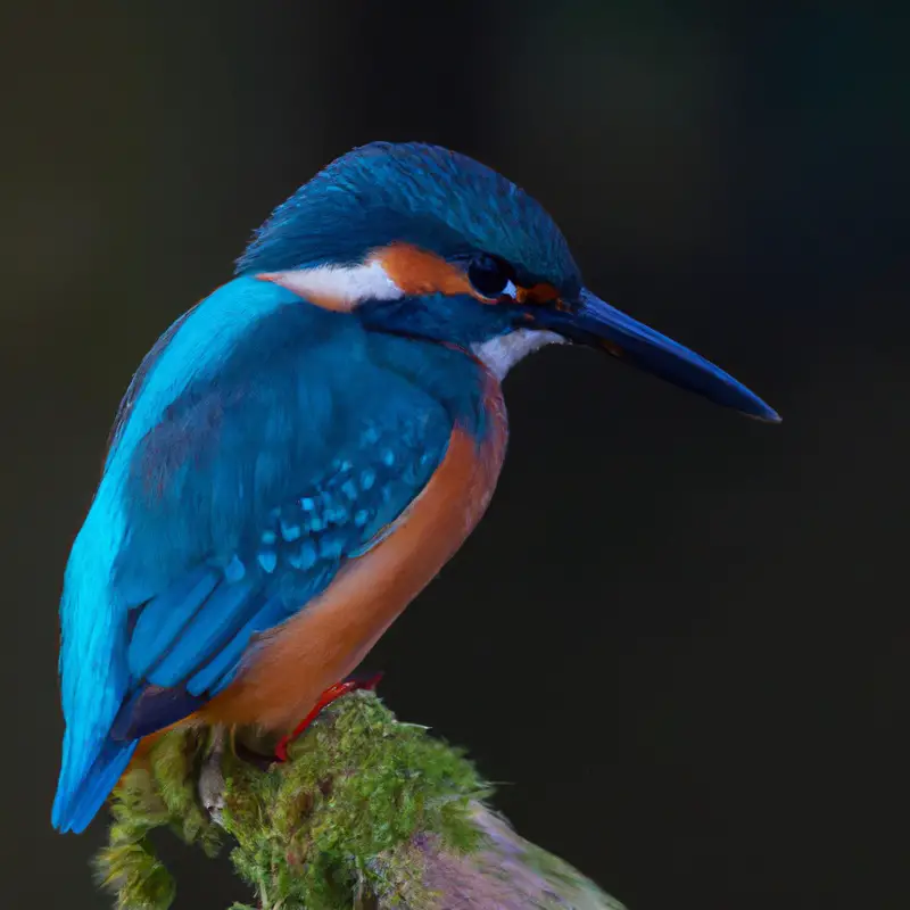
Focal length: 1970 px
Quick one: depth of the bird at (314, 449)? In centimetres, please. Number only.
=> 30.2
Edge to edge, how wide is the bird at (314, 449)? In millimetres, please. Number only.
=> 56
